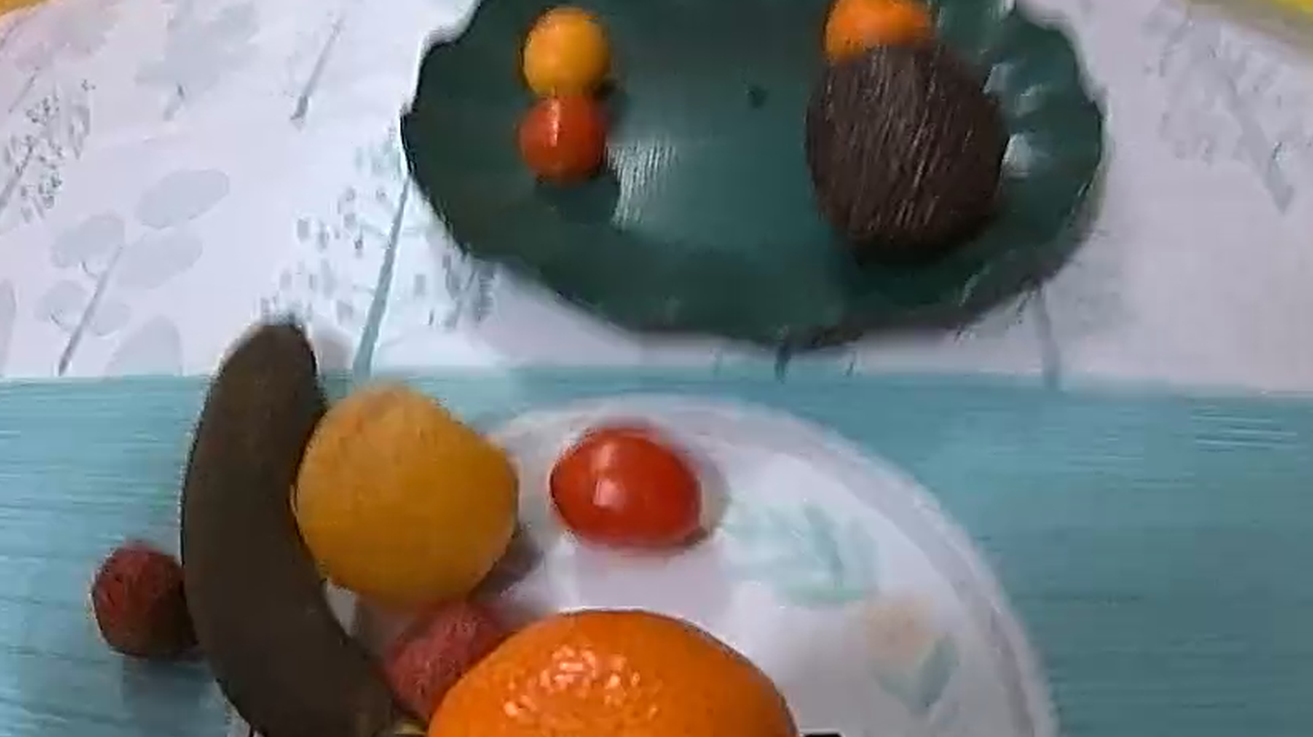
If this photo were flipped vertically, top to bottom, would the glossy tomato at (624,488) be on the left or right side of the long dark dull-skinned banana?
right

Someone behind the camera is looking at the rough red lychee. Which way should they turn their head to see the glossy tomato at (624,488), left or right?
right

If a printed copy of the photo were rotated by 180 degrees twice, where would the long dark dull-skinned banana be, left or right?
left

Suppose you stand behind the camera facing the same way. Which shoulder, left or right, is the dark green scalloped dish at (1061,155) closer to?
right

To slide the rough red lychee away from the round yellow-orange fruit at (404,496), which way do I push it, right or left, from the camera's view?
left

